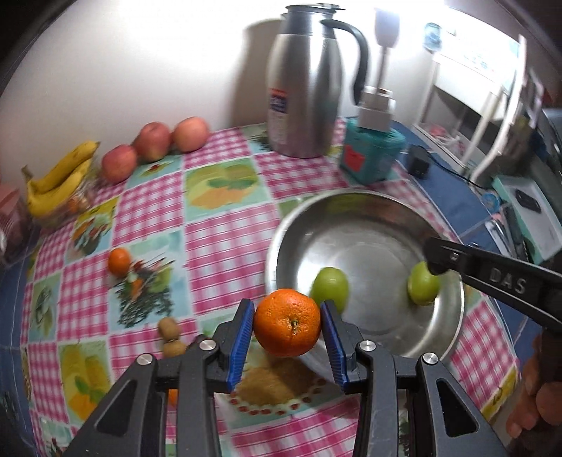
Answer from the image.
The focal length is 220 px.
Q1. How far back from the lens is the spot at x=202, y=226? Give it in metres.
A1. 0.263m

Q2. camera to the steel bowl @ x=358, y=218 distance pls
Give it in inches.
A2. 10.6in

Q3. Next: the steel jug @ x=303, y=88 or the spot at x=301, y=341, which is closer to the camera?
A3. the spot at x=301, y=341

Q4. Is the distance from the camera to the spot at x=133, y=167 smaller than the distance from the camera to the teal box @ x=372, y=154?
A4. nope

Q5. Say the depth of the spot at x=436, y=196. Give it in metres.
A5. 0.321m

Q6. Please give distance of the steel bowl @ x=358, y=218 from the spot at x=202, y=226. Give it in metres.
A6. 0.202m

